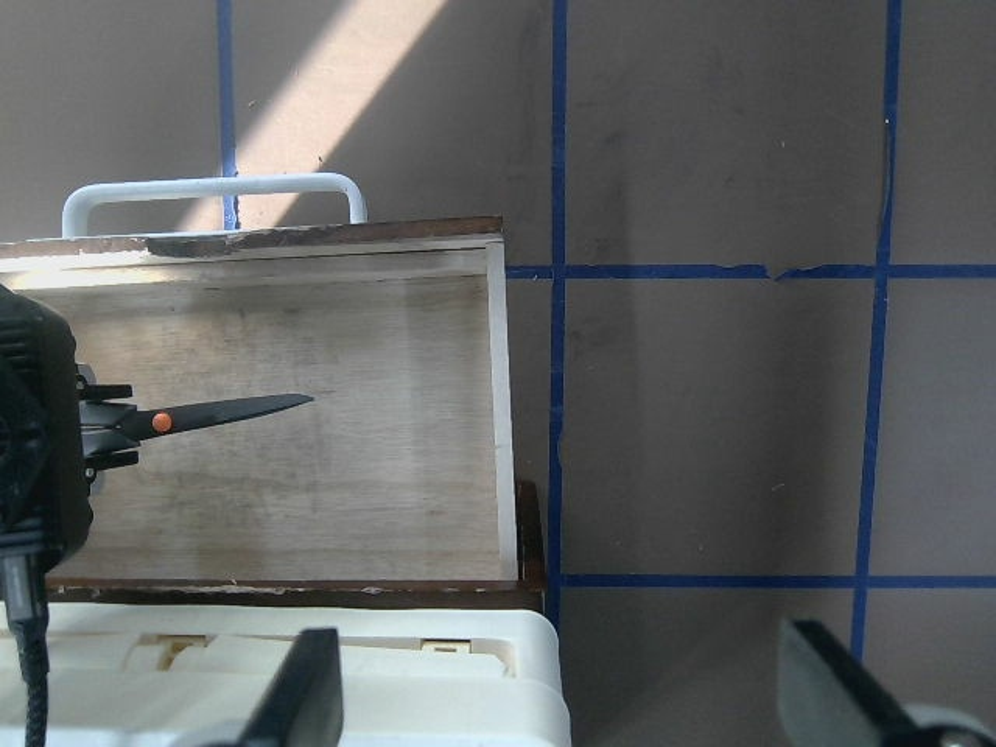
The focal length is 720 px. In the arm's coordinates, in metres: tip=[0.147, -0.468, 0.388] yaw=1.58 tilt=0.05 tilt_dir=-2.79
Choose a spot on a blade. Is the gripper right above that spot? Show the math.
Blade: at (147, 424)
Where the gripper would land: (530, 422)
Error right in the image ≈ -0.200 m
Error up in the image ≈ 0.024 m
Image right, in the arm's axes = (cos(yaw), sin(yaw)) = (cos(1.58), sin(1.58)) = (-0.009, 1.000)
Image up, in the arm's axes = (-sin(yaw), cos(yaw)) = (-1.000, -0.009)
Move = error right × image right + error up × image up = -0.200 × (-0.009, 1.000) + 0.024 × (-1.000, -0.009) = (-0.022, -0.200) m
Target = tip + move = (0.147, -0.468) + (-0.022, -0.200) = (0.125, -0.668) m
Length of the move = √((-0.022)² + (-0.200)²) = 0.201 m
Lined up (within 0.02 m)? 0.201 ≥ 0.02, so no
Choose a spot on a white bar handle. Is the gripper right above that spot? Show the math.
White bar handle: at (91, 195)
Where the gripper would land: (530, 422)
Error right in the image ≈ -0.238 m
Error up in the image ≈ 0.146 m
Image right, in the arm's axes = (cos(yaw), sin(yaw)) = (cos(1.58), sin(1.58)) = (-0.009, 1.000)
Image up, in the arm's axes = (-sin(yaw), cos(yaw)) = (-1.000, -0.009)
Move = error right × image right + error up × image up = -0.238 × (-0.009, 1.000) + 0.146 × (-1.000, -0.009) = (-0.144, -0.239) m
Target = tip + move = (0.147, -0.468) + (-0.144, -0.239) = (0.003, -0.707) m
Length of the move = √((-0.144)² + (-0.239)²) = 0.279 m
Lined up (within 0.02 m)? 0.279 ≥ 0.02, so no
